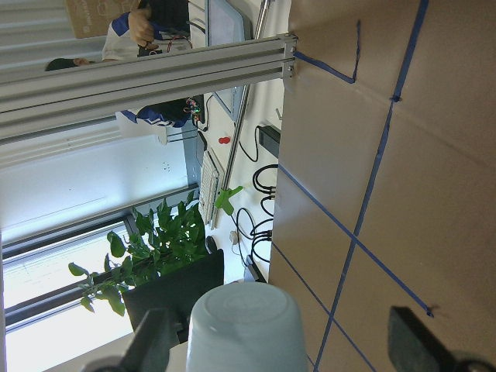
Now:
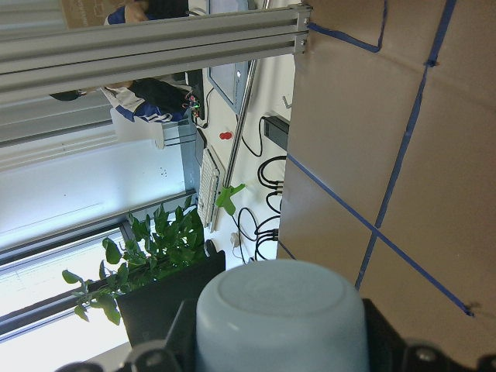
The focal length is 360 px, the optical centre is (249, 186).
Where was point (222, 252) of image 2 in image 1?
[221, 251]
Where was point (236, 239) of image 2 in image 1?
[235, 237]
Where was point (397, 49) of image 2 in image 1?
[368, 83]
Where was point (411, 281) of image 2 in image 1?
[384, 284]
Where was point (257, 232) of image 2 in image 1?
[253, 233]
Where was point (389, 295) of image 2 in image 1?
[366, 295]
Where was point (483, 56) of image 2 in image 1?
[436, 97]
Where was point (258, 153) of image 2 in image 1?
[254, 159]
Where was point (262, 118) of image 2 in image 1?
[257, 127]
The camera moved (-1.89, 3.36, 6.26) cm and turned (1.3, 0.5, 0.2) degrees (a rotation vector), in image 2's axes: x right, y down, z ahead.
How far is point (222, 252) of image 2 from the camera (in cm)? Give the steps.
In image 1: (221, 251)
Lens distortion: small
Without the rotation = (221, 251) rotated by (-1.3, -0.5, -0.2) degrees = (218, 260)
Shift in y = 260 − 252 = 8 px, too small to triangulate
Depth by eye ≈ 105.8 cm
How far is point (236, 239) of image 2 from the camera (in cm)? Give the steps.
In image 1: (235, 237)
Lens distortion: small
Without the rotation = (235, 237) rotated by (-1.3, -0.5, -0.2) degrees = (232, 245)
Shift in y = 245 − 239 = 6 px, too small to triangulate
Depth by eye ≈ 132.0 cm
